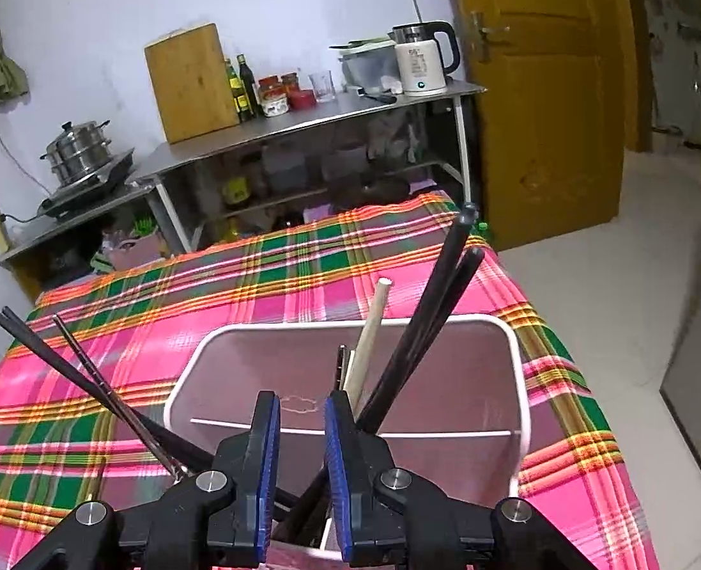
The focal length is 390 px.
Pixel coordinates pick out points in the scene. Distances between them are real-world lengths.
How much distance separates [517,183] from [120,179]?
149.8 centimetres

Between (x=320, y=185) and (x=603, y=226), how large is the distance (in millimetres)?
1377

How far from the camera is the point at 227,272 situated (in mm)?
511

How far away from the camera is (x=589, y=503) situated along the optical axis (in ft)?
0.61

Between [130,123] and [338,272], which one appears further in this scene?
[130,123]

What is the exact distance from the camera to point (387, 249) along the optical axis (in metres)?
0.48

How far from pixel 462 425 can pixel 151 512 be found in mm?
164

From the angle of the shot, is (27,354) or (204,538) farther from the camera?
(27,354)

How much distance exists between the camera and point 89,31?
3.564 ft

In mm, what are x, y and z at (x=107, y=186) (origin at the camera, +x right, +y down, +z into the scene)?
(-782, -336, 1081)

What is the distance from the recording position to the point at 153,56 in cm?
121.7

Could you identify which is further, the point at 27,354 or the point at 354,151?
the point at 354,151

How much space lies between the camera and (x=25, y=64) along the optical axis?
1047 millimetres

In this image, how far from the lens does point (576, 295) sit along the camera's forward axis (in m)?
1.33

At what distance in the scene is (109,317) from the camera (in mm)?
484

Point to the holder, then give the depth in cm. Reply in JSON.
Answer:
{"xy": [519, 388], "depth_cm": 13.0}

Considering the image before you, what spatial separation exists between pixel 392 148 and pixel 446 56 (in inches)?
18.44

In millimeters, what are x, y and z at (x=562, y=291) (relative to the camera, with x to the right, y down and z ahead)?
(816, 14, 1358)

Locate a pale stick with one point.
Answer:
(372,331)
